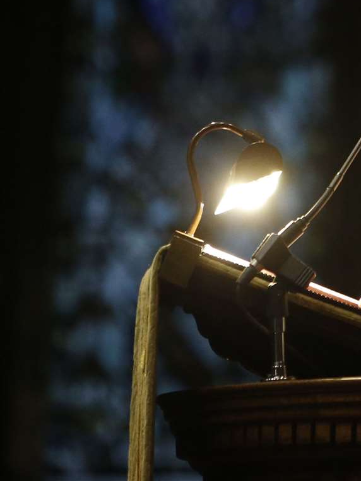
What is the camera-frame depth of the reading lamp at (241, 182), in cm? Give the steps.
Edge pixels: (195, 133), (195, 235)
Actual span across the line of sight ≈ 20.8 cm
Span in the image = 235 - 133 = 102 px
Focal length ≈ 3080 px
Distance from the camera = focal length × actual span / span in the image = 3080 × 20.8 / 102 = 628.1 cm
